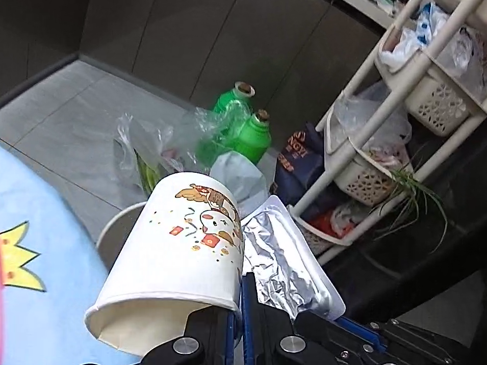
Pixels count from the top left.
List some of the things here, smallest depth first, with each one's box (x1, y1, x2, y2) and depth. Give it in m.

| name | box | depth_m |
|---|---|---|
| clear plastic bag | [330, 81, 412, 157] | 0.843 |
| green bottle | [225, 110, 271, 165] | 0.888 |
| clear plastic bag | [209, 151, 269, 216] | 0.889 |
| dark blue bag | [272, 123, 349, 222] | 0.943 |
| green bottle | [212, 82, 255, 114] | 0.946 |
| clear plastic bag | [113, 100, 250, 197] | 0.952 |

